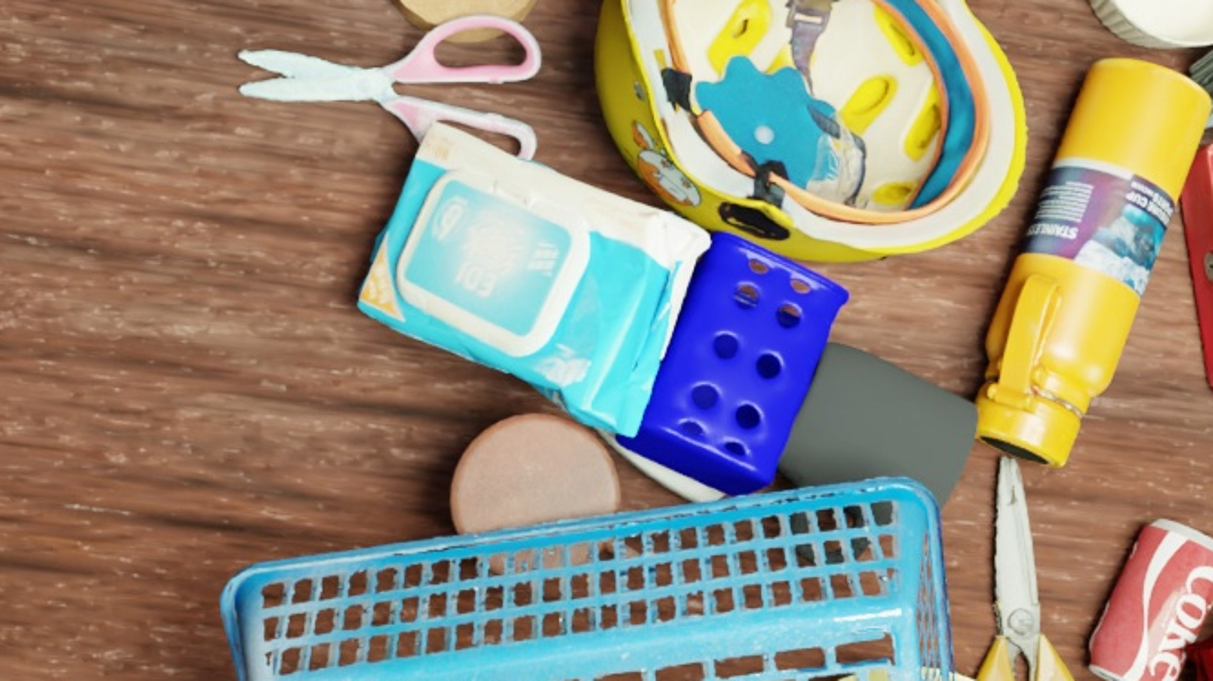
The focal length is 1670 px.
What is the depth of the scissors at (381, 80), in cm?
94.2
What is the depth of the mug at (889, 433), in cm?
93.5
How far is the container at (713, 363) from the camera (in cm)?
90.3
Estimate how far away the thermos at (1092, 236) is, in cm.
96.6
